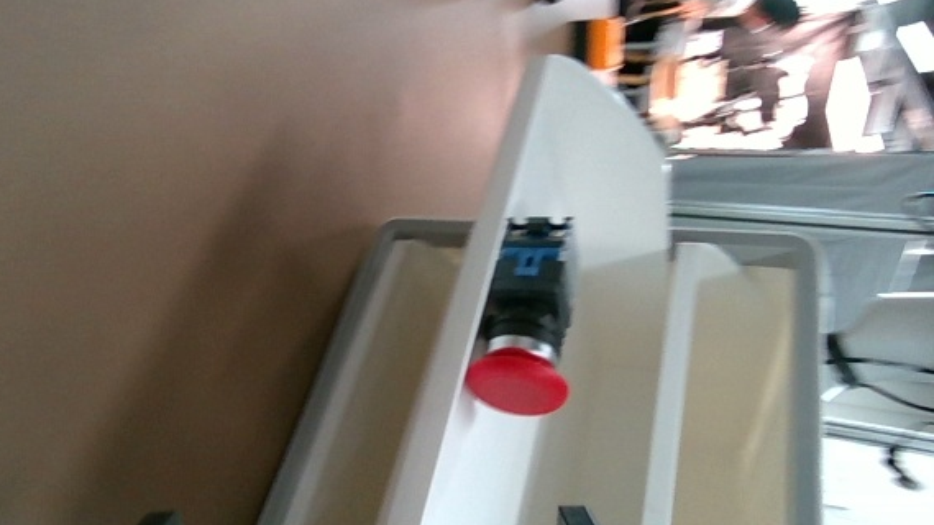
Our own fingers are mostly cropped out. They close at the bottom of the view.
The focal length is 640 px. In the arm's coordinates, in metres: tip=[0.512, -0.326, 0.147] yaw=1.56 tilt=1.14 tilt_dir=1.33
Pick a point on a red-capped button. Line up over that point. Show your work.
Red-capped button: at (519, 383)
Going straight down, the gripper lands at: (1, 409)
Gap right in the image ≈ 0.127 m
Gap up in the image ≈ -0.017 m (measured in the arm's xy plane; from this camera angle, the point appears above the landing spot)
Image right, in the arm's axes = (cos(yaw), sin(yaw)) = (cos(1.56), sin(1.56)) = (0.011, 1.000)
Image up, in the arm's axes = (-sin(yaw), cos(yaw)) = (-1.000, 0.011)
Move = gap right * image right + gap up * image up = 0.127 * (0.011, 1.000) + (-0.017) * (-1.000, 0.011) = (0.018, 0.127) m
Goal = tip + move = (0.512, -0.326) + (0.018, 0.127) = (0.530, -0.199) m
Distance to move = sqrt(0.018^2 + 0.127^2) = 0.128 m
Lined up before the move (within 0.02 m)? 0.128 >= 0.02, so no
